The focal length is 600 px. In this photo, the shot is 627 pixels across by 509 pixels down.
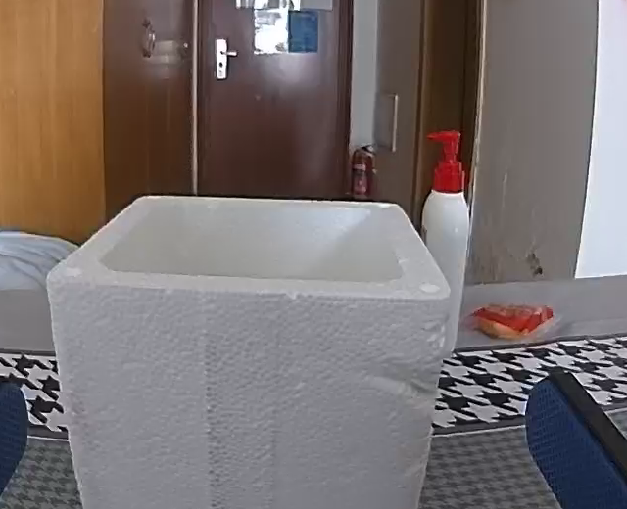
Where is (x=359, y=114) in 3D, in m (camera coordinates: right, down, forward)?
(0.313, -0.943, 3.991)

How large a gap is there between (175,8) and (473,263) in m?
1.841

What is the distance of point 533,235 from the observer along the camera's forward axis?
1.827 m

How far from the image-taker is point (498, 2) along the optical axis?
196.4 centimetres

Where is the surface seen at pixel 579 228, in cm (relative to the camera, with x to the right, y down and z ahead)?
(73.1, -6.0, 154.4)

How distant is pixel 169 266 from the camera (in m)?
0.393

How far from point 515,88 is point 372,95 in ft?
7.034

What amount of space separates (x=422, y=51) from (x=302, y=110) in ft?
4.137

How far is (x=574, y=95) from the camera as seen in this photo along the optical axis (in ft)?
5.011

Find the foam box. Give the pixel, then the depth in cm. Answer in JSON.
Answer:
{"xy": [247, 384], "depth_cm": 25.9}

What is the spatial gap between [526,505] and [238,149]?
3.777 metres

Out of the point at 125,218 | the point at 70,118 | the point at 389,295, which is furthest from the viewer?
the point at 70,118

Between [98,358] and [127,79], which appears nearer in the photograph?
[98,358]

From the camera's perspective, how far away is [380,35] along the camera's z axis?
374.4 centimetres

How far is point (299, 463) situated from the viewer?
0.897 ft

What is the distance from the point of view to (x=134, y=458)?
27.3 centimetres

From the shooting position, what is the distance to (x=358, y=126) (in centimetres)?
401.5
